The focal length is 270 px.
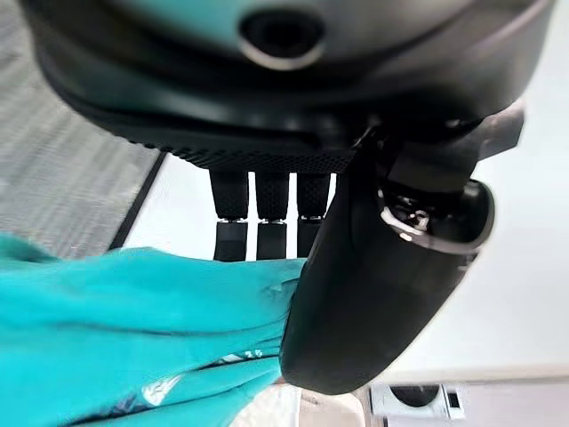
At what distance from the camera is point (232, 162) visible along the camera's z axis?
89mm

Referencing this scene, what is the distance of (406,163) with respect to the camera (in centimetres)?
5.5

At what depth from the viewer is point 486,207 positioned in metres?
0.06

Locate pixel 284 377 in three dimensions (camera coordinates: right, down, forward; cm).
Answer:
(-0.5, 5.9, 10.5)

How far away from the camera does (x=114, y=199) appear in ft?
2.30

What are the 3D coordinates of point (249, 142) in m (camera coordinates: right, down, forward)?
(-0.013, -0.021, 0.070)

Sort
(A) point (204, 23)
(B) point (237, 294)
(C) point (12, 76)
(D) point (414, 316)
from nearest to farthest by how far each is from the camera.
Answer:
(A) point (204, 23) → (D) point (414, 316) → (B) point (237, 294) → (C) point (12, 76)

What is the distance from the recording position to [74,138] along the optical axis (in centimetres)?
64.7

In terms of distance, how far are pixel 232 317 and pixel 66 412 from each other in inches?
3.01

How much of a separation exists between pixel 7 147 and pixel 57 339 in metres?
0.67

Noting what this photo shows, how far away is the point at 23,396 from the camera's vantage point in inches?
3.91

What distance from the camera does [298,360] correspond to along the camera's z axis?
3.62 inches

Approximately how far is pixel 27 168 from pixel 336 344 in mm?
761

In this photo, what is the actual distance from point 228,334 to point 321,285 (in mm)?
53

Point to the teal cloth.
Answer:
(116, 328)

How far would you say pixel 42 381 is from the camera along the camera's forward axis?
0.10m

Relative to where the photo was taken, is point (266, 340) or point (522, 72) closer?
point (522, 72)

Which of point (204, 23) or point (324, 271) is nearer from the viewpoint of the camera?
point (204, 23)
